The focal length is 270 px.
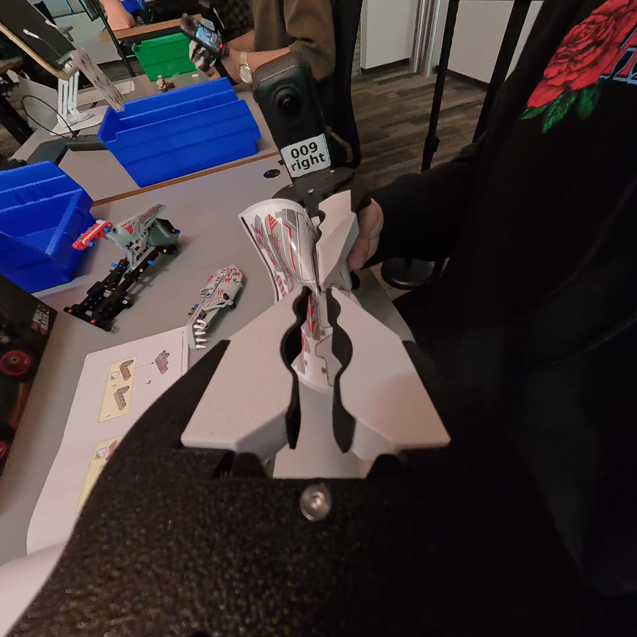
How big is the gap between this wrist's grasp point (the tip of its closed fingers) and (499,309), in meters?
0.142

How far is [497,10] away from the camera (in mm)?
2157

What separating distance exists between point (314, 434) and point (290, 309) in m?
0.169

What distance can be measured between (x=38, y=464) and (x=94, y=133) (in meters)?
1.016

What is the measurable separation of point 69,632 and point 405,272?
1.310m

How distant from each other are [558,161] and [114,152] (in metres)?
0.673

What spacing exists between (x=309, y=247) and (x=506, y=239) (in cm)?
14.9

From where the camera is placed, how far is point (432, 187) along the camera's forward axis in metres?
0.320

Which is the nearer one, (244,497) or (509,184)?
(244,497)

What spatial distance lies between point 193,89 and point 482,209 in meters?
0.729

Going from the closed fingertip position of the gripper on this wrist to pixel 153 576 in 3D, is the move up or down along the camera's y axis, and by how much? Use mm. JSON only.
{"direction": "down", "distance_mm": 54}

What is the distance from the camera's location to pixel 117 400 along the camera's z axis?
0.287m

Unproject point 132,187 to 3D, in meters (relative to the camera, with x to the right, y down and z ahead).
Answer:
(-0.403, -0.283, 0.580)

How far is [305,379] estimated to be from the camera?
0.147 meters

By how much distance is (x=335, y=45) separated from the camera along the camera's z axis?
0.856 meters

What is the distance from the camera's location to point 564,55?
16.3 centimetres

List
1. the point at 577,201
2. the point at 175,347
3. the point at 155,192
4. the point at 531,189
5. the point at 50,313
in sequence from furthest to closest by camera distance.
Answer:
the point at 155,192, the point at 50,313, the point at 175,347, the point at 531,189, the point at 577,201

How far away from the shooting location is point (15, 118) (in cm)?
269.1

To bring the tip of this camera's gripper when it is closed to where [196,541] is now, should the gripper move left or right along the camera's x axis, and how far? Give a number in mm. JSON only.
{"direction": "left", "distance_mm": 21}

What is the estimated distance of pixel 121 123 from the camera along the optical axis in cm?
61.8

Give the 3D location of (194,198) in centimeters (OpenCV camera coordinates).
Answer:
(-24.1, -23.3, 52.0)

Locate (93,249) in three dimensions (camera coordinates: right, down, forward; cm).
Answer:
(-38.9, -11.9, 46.1)

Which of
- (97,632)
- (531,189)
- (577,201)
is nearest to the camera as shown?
(97,632)

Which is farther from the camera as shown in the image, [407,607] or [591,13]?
[591,13]

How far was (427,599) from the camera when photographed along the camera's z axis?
3.9cm

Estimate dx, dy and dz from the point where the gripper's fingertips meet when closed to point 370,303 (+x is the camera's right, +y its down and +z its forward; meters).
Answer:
(0.063, -0.003, 0.170)

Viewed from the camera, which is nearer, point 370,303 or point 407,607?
point 407,607
